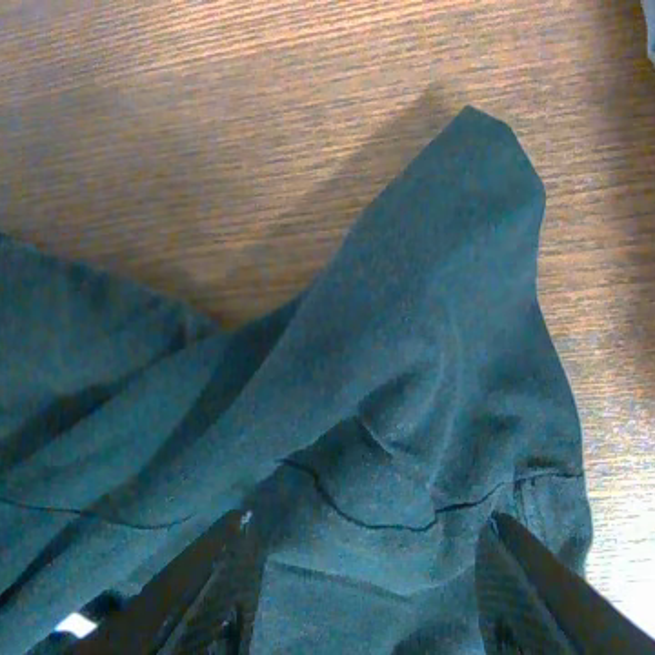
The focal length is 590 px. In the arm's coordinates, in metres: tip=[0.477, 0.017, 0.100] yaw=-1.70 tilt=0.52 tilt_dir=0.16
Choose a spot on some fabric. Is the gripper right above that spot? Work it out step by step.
Fabric: pixel (37, 424)
Spot straight below the gripper: (416, 457)
Offset right in the picture ≈ -0.141 m
Offset up in the picture ≈ 0.007 m
Picture right, in the arm's axes = (cos(yaw), sin(yaw)) = (cos(-1.70), sin(-1.70)) = (-0.129, -0.992)
Picture up, in the arm's axes = (-sin(yaw), cos(yaw)) = (0.992, -0.129)
Move = offset right · picture right + offset up · picture up = -0.141 · (-0.129, -0.992) + 0.007 · (0.992, -0.129) = (0.025, 0.139) m
New position = tip + move = (0.477, 0.017) + (0.025, 0.139) = (0.502, 0.156) m
Distance to move = √(0.025² + 0.139²) = 0.141 m
Lined up (within 0.02 m)? 0.141 ≥ 0.02, so no
